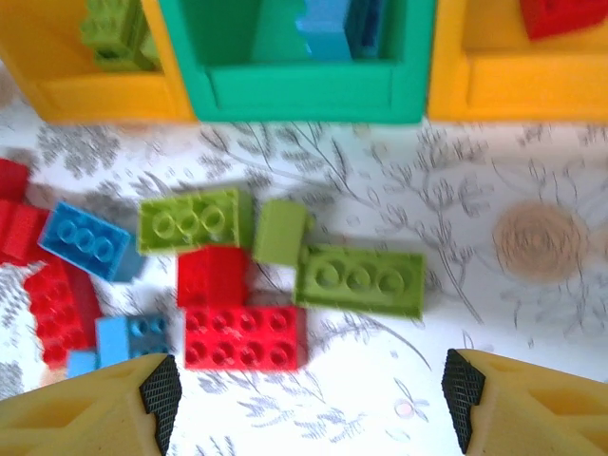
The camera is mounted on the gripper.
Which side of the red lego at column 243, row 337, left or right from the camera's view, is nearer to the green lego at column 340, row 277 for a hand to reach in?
right

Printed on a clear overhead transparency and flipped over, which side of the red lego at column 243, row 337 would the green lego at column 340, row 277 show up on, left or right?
left

